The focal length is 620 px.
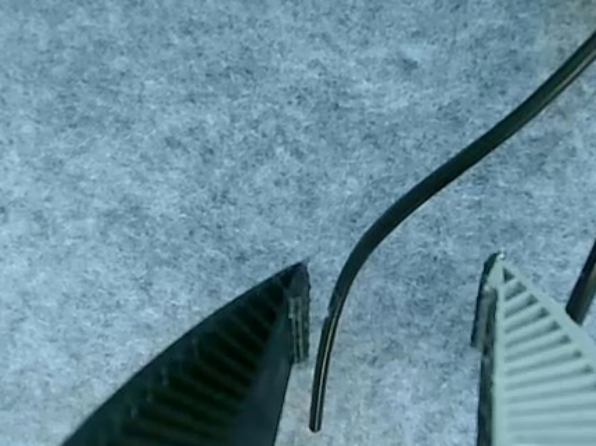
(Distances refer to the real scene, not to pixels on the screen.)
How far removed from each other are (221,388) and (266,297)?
25mm

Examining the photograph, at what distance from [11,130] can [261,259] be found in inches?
2.63

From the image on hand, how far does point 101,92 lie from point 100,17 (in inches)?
0.66

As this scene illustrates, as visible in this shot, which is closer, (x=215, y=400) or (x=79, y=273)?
(x=215, y=400)

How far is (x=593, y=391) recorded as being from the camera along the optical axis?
8.8 cm

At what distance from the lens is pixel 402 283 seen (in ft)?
0.496

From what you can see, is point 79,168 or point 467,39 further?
point 79,168

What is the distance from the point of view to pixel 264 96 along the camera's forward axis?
5.46 inches

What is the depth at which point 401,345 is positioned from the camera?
15.9cm

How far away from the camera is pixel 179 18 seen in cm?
13.5

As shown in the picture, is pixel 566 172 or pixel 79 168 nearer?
pixel 566 172

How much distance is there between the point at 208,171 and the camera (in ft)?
0.487

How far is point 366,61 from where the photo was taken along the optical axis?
131mm

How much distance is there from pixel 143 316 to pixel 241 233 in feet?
0.125

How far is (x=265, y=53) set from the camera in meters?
0.135

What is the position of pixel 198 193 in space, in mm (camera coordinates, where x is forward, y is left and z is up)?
(151, 24, 7)

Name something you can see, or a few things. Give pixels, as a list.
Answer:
- black cord (313,412)

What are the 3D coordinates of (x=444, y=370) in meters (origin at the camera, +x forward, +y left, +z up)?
(0.159, -0.037, -0.038)
